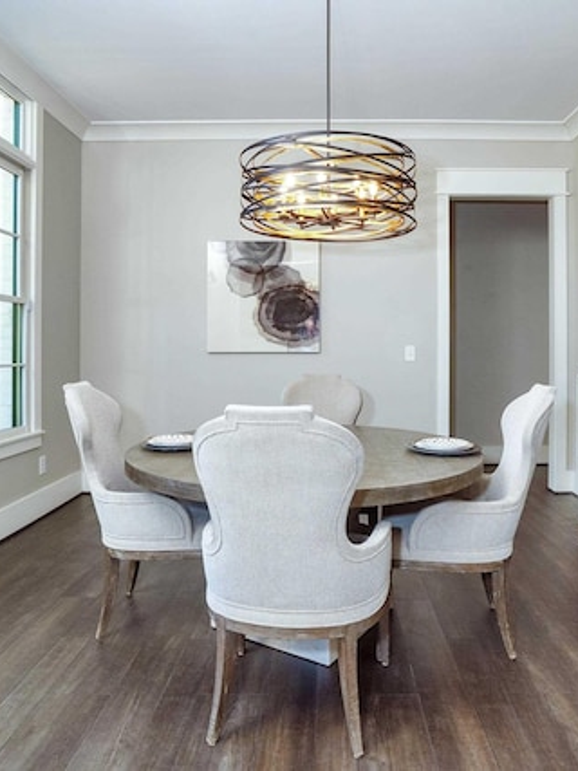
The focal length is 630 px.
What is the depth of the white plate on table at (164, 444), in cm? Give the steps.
Edge pixels: (142, 444), (192, 442)
Real size ~ 20.0 cm
Apparent size = sqrt((192 - 142)**2 + (444 - 442)**2) = 50 px
Depth = focal length * real size / apparent size = 630 * 20.0 / 50 = 252.0 cm
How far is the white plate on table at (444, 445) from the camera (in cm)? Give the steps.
Edge pixels: (410, 445), (479, 448)
Real size ~ 26.5 cm
Apparent size = sqrt((479 - 410)**2 + (448 - 445)**2) = 69 px
Depth = focal length * real size / apparent size = 630 * 26.5 / 69 = 242.0 cm
